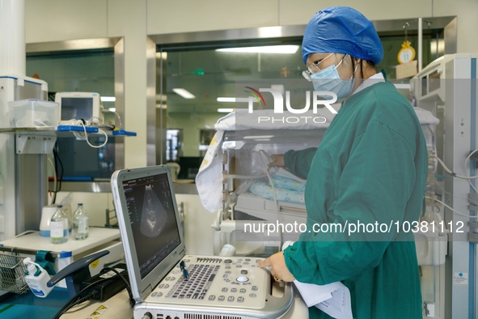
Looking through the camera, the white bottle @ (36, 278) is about 1.4 meters away.
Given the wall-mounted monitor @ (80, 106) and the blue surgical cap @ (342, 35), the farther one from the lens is the wall-mounted monitor.
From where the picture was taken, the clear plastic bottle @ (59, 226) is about 1.8 meters away.
